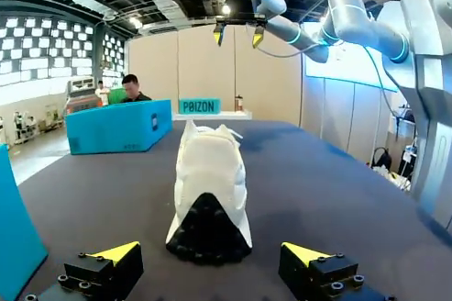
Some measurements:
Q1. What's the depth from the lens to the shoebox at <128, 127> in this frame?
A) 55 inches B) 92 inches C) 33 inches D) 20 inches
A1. D

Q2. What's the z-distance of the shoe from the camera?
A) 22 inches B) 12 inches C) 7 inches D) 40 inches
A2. C

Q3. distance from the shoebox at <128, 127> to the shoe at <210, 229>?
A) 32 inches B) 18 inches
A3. B

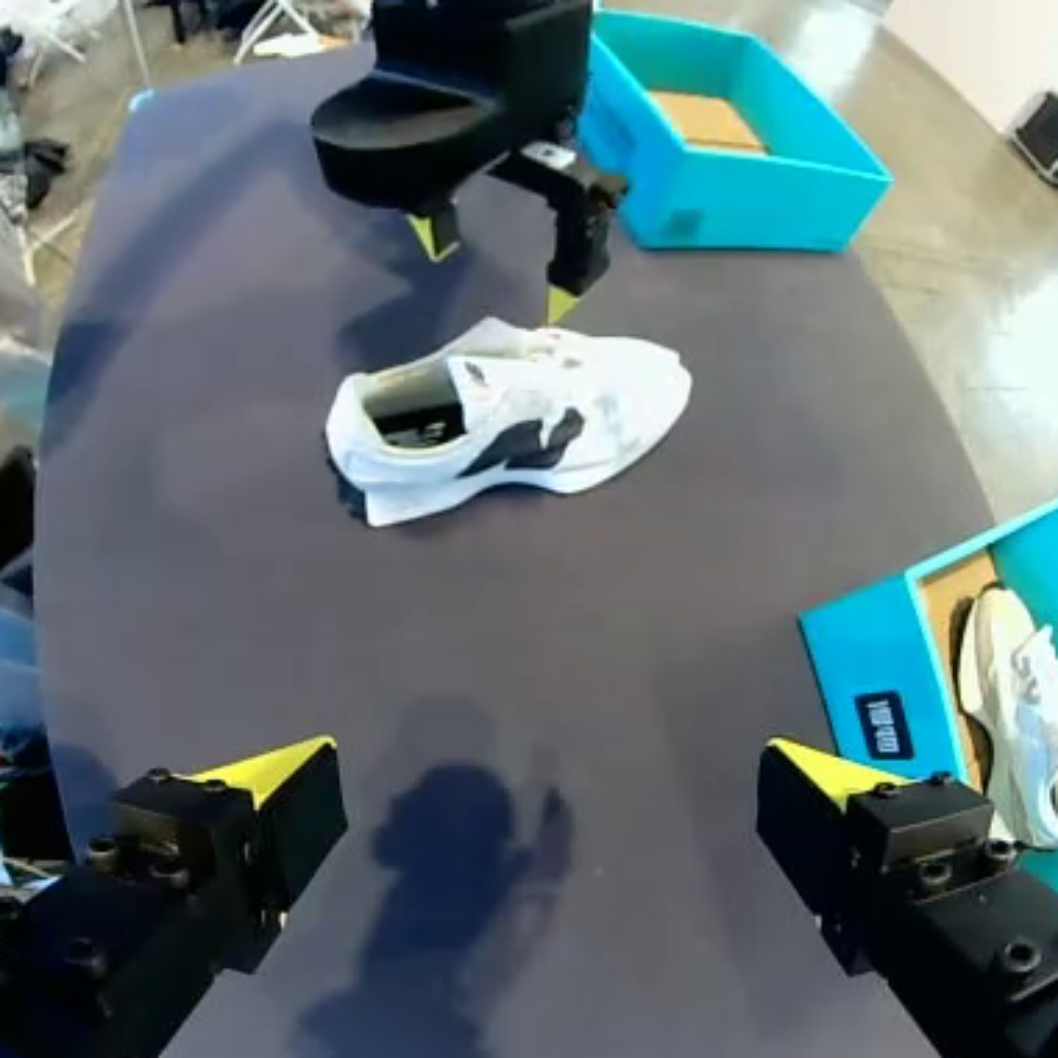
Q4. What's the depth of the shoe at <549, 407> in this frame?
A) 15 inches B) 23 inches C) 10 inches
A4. A

